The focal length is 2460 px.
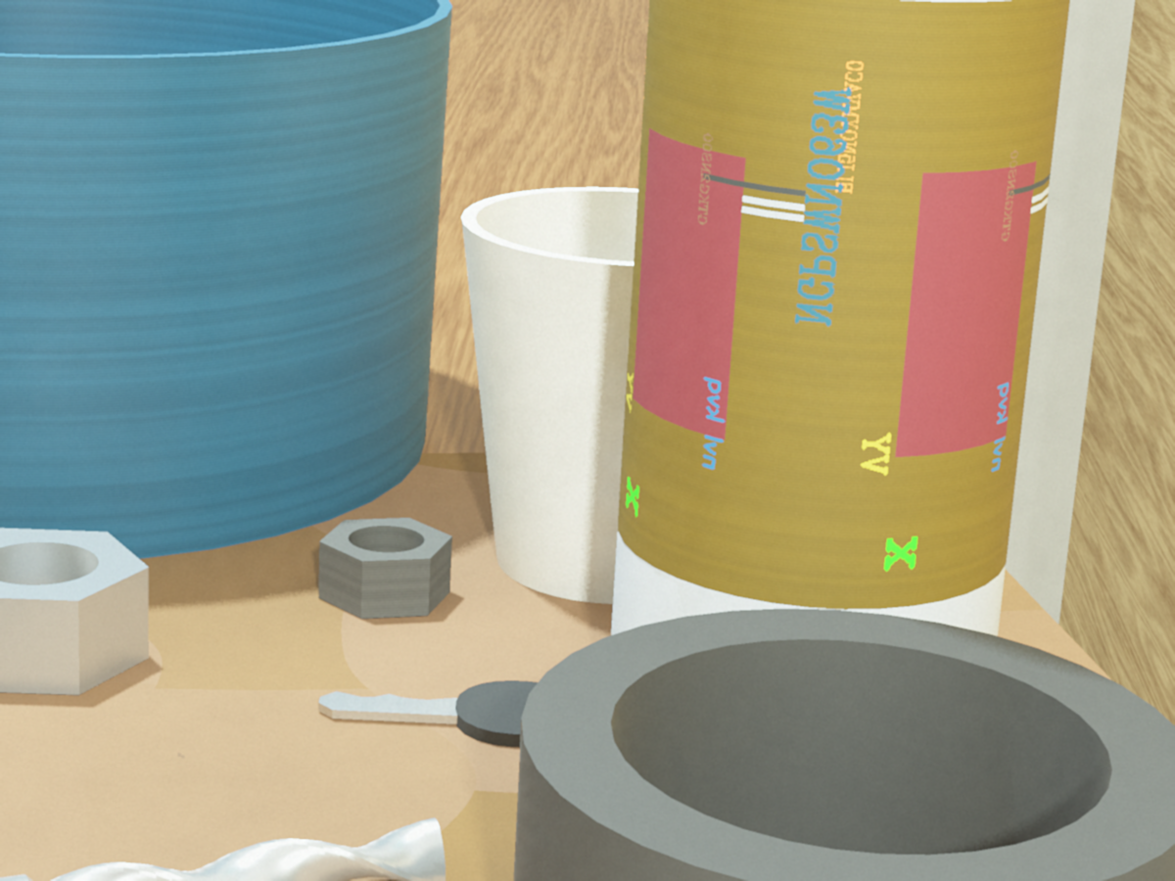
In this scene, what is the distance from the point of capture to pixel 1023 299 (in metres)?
0.447

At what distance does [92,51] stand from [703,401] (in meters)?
0.329

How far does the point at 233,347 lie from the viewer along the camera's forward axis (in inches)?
21.87

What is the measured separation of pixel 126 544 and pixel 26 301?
62 millimetres

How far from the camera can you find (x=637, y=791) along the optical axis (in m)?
0.354

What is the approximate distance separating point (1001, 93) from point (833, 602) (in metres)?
0.096

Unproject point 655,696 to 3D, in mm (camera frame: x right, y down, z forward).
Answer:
(11, 41, 399)

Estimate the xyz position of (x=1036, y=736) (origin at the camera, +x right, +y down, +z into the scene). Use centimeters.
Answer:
(7.3, 4.8, 39.9)

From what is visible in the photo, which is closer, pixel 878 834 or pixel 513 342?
pixel 878 834

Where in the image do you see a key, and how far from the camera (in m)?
(469, 711), 0.485 m

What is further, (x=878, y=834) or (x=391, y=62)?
(x=391, y=62)

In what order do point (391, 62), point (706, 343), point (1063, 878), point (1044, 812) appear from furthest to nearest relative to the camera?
point (391, 62) → point (706, 343) → point (1044, 812) → point (1063, 878)

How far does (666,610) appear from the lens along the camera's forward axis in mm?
461

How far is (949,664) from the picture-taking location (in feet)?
1.338

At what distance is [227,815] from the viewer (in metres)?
0.444

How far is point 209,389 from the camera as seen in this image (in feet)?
1.821

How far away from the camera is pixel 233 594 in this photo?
54.4 centimetres

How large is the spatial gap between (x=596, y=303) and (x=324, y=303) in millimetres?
81
